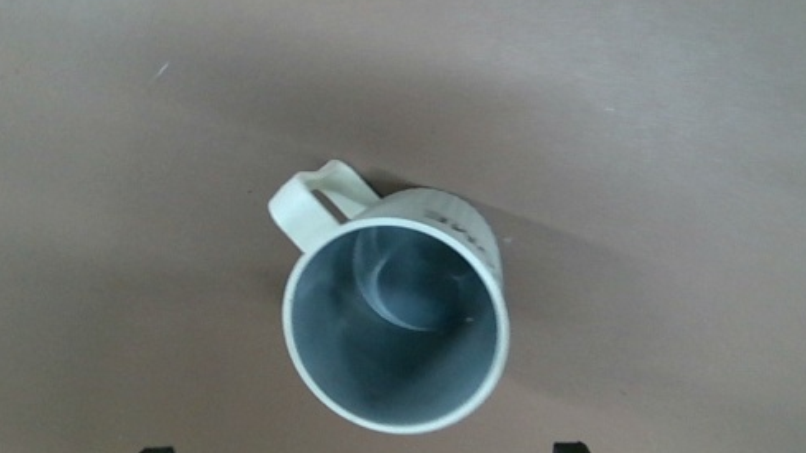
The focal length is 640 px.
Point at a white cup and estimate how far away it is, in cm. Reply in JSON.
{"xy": [396, 313], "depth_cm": 32.7}
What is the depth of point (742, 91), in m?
0.288
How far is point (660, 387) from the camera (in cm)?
32.1
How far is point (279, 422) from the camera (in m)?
0.357
